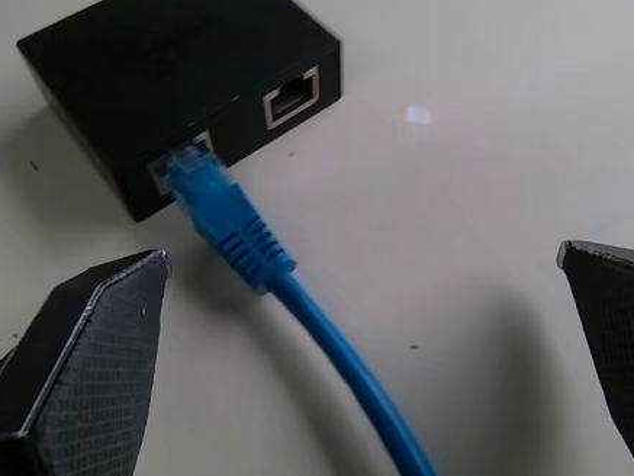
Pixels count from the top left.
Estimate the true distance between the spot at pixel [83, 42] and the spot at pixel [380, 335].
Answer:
0.094 meters
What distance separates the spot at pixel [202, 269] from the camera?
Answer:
0.124 meters
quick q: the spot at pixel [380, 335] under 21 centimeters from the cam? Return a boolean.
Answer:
true
